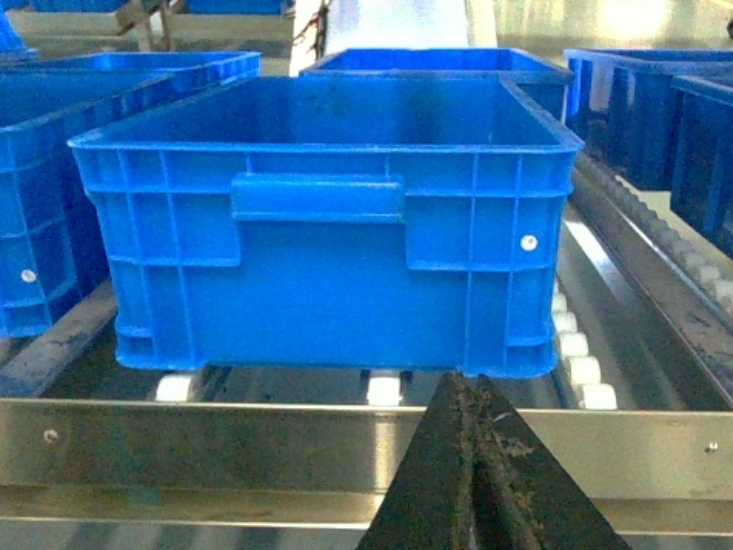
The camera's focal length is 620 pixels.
Which one is more distant from the lens: the point at (482, 22) or the point at (431, 268)?
Answer:
The point at (482, 22)
what is distance of the point at (140, 291) to the camera
Measure in millimetres.
Answer:
426 millimetres
quick check: the point at (679, 73) or the point at (479, 185) closer to cam?
Answer:
The point at (479, 185)
I want to know how far the point at (415, 382) is from the camera. Measure in millimetres.
Answer:
442 millimetres
how far is it the point at (431, 268) to the point at (140, 291)
Measure in millimetres.
Answer:
197 millimetres
Give me the depth of the point at (336, 90). Measure in millimetres.
Answer:
763 millimetres
Measure the straight-line distance from the point at (479, 185) to the point at (415, 382). Measure in millimetres.
Answer:
154 millimetres
